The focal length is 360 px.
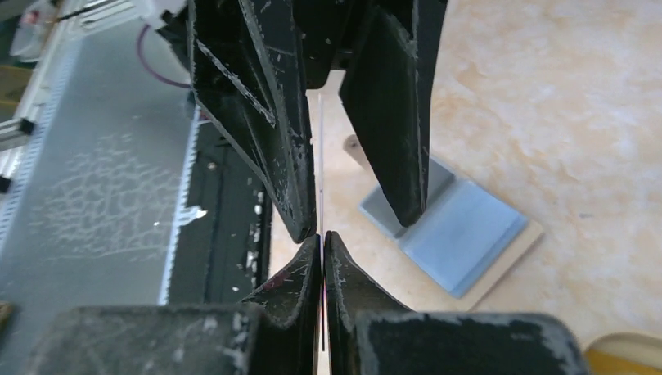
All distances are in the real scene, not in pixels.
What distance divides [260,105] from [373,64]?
4.4cm

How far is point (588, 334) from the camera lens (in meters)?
0.272

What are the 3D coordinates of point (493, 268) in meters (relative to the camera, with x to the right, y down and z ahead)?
(0.143, 0.072, 0.308)

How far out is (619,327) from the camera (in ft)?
0.878

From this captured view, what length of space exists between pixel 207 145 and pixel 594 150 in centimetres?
45.1

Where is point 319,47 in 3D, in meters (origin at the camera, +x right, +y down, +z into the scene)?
(-0.005, -0.058, 0.148)

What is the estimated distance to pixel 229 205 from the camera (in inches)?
17.41

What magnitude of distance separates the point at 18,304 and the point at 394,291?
1.745 ft

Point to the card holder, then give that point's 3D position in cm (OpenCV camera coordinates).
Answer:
(466,233), at (12.4, 4.3, 32.3)

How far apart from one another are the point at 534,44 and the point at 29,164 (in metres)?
0.809

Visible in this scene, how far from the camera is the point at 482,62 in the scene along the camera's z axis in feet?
1.318

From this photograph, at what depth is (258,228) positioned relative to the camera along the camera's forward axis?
0.418 metres

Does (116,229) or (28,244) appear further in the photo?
(28,244)

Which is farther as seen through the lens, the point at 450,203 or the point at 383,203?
the point at 383,203

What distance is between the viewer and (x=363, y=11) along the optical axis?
0.442ft

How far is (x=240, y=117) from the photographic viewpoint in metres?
0.136

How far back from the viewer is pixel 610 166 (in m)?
0.313

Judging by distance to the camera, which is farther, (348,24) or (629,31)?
(629,31)
